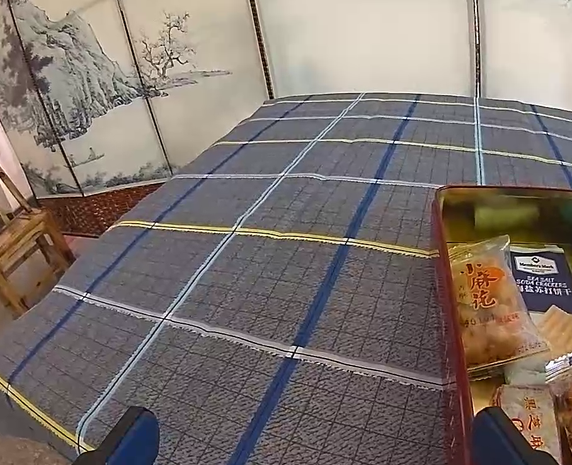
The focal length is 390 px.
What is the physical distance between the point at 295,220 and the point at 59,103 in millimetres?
1383

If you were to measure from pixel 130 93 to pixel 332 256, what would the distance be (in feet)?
3.83

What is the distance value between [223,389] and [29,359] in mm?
180

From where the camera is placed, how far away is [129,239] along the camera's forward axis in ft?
1.23

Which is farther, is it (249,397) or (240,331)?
(240,331)

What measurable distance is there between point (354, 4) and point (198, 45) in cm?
44.4

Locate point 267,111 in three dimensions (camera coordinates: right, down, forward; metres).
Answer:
(-0.036, -0.225, 0.692)

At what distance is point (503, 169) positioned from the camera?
0.36 m

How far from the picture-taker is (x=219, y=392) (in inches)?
7.79

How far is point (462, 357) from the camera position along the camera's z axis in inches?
5.19

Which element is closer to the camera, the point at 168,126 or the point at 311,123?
the point at 311,123

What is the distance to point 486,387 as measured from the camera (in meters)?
0.16

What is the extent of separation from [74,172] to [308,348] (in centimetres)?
159.3

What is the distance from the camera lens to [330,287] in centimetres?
25.4

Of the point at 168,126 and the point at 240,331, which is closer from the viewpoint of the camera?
the point at 240,331

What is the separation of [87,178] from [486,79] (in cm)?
145.2

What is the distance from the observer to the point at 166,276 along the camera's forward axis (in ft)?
0.99

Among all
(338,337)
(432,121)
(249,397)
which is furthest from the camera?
(432,121)

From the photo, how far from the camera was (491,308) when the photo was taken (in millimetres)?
173

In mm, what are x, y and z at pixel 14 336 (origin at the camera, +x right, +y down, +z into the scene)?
(-250, 81, 281)

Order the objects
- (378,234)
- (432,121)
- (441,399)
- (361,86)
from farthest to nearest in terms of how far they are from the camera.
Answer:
(361,86)
(432,121)
(378,234)
(441,399)

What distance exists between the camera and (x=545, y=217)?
237 millimetres

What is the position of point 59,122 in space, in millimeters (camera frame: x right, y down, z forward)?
(-901, -475, 1325)
